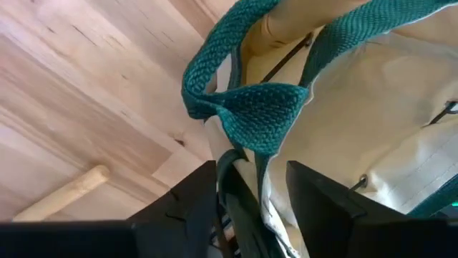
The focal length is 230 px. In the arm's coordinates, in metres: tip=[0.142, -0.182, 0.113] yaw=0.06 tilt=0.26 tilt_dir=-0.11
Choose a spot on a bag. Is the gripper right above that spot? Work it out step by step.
Bag: pixel (266, 132)
Going straight down, the gripper lands at: (256, 168)
Gap right in the image: about -0.003 m
Gap up in the image: about 0.026 m
Image right, in the arm's axes = (cos(yaw), sin(yaw)) = (cos(0.06), sin(0.06)) = (0.998, 0.060)
Image up, in the arm's axes = (-sin(yaw), cos(yaw)) = (-0.060, 0.998)
Move = gap right * image right + gap up * image up = -0.003 * (0.998, 0.060) + 0.026 * (-0.060, 0.998) = (-0.005, 0.026) m
New position = tip + move = (0.142, -0.182) + (-0.005, 0.026) = (0.137, -0.156) m
Length of the move = sqrt((-0.005)^2 + 0.026^2) = 0.026 m
Lined up (within 0.02 m)? 0.026 >= 0.02, so no
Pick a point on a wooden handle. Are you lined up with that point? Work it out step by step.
Wooden handle: pixel (94, 178)
Going straight down, the gripper lands at: (256, 168)
Gap right in the image: about -0.115 m
Gap up in the image: about -0.070 m
Image right, in the arm's axes = (cos(yaw), sin(yaw)) = (cos(0.06), sin(0.06)) = (0.998, 0.060)
Image up, in the arm's axes = (-sin(yaw), cos(yaw)) = (-0.060, 0.998)
Move = gap right * image right + gap up * image up = -0.115 * (0.998, 0.060) + (-0.070) * (-0.060, 0.998) = (-0.111, -0.077) m
New position = tip + move = (0.142, -0.182) + (-0.111, -0.077) = (0.031, -0.259) m
Length of the move = sqrt((-0.111)^2 + (-0.077)^2) = 0.135 m
Lined up (within 0.02 m)? 0.135 >= 0.02, so no
